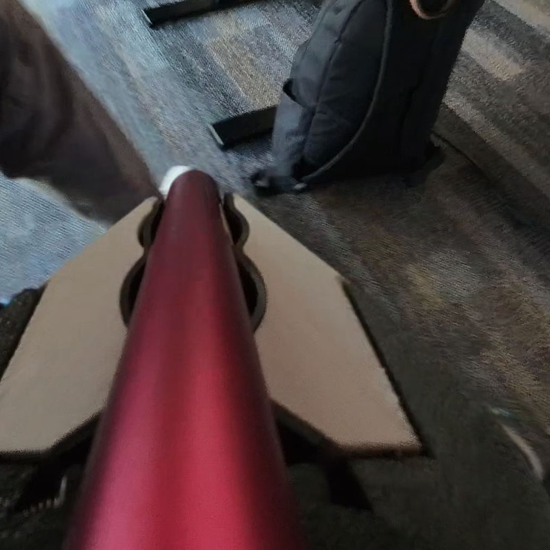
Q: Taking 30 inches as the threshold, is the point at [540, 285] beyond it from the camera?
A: Yes.
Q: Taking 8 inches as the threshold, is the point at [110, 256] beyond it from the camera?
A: No.
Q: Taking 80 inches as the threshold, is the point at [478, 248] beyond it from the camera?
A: No.
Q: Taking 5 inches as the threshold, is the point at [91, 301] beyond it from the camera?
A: No.
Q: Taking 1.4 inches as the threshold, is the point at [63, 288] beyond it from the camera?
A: Yes.
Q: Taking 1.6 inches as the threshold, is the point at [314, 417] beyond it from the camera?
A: Yes.
